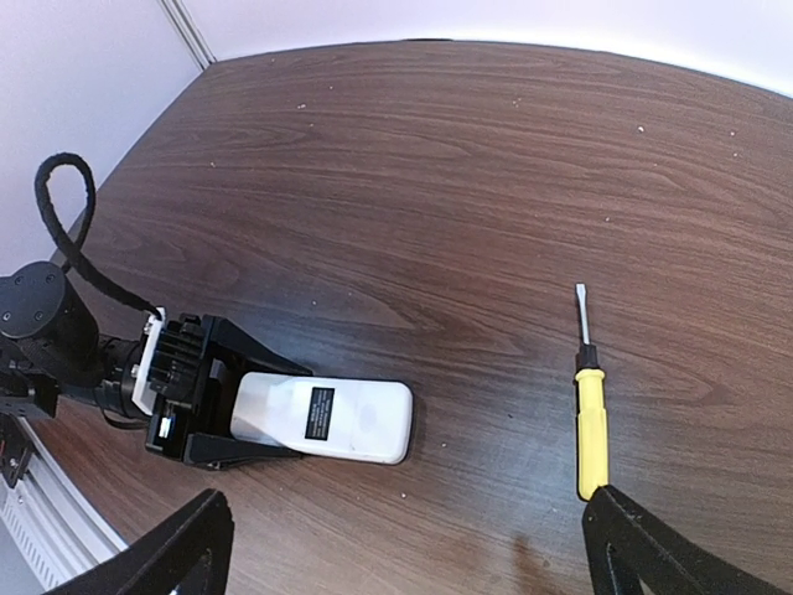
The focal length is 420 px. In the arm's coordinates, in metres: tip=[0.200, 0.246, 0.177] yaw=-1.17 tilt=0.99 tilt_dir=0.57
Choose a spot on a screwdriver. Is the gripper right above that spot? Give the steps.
Screwdriver: pixel (592, 430)
Spot straight below the gripper: (478, 523)
Gap right in the image ≈ 0.075 m
Gap up in the image ≈ 0.047 m
Image right, in the arm's axes = (cos(yaw), sin(yaw)) = (cos(-1.17), sin(-1.17)) = (0.390, -0.921)
Image up, in the arm's axes = (-sin(yaw), cos(yaw)) = (0.921, 0.390)
Move = gap right · image right + gap up · image up = 0.075 · (0.390, -0.921) + 0.047 · (0.921, 0.390) = (0.073, -0.051) m
New position = tip + move = (0.200, 0.246) + (0.073, -0.051) = (0.273, 0.195) m
Distance to move = √(0.073² + (-0.051)²) = 0.089 m
Lined up (within 0.02 m)? 0.089 ≥ 0.02, so no
